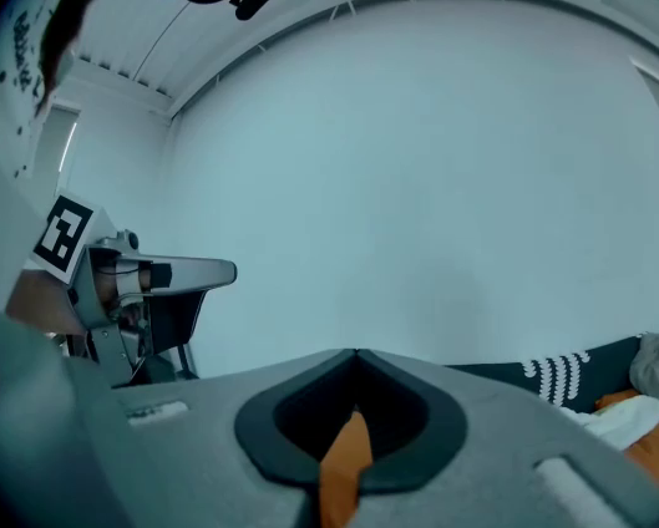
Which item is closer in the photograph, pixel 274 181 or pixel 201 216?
pixel 274 181

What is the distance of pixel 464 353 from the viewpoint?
0.529 m

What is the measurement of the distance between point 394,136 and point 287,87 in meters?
0.762

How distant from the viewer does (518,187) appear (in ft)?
1.372

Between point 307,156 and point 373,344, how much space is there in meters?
0.848

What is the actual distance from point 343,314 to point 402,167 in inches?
23.95

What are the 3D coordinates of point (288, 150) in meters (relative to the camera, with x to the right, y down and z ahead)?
(-0.213, -0.549, 0.829)

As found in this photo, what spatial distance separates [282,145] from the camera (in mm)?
847

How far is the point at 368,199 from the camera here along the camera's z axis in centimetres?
67.0

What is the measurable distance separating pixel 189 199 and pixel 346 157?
4.132 ft

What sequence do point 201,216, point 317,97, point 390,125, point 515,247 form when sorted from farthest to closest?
point 201,216 > point 317,97 > point 390,125 > point 515,247

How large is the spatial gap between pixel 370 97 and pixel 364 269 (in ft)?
2.463

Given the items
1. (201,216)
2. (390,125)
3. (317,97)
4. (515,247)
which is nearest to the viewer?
(515,247)

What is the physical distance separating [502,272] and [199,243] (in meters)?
1.618

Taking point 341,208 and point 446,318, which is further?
point 341,208

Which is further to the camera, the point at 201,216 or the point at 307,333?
the point at 201,216

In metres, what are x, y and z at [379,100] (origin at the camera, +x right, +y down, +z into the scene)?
(0.190, -0.701, 0.622)

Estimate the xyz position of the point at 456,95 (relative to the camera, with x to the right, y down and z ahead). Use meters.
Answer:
(0.480, -0.675, 0.477)

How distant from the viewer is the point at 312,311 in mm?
793

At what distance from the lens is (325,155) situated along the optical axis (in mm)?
742

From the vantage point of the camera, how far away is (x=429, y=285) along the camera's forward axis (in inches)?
23.07

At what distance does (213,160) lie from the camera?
111.4 cm

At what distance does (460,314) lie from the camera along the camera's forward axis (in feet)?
1.766
